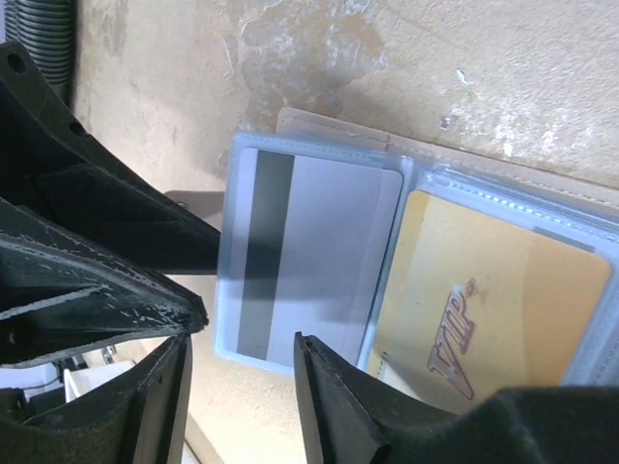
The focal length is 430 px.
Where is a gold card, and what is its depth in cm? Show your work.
Position in the image: (493, 292)
Edge pixels: (388, 284), (574, 350)
Size in pixels = sqrt((574 - 388)^2 + (350 - 284)^2) = 197 px
Real size: about 5.4 cm
Distance from the camera = focal length * real size / size in pixels = 430 * 5.4 / 197 = 11.8 cm
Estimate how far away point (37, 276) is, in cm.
14.7
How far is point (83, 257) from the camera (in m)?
0.136
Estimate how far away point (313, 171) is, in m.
0.142
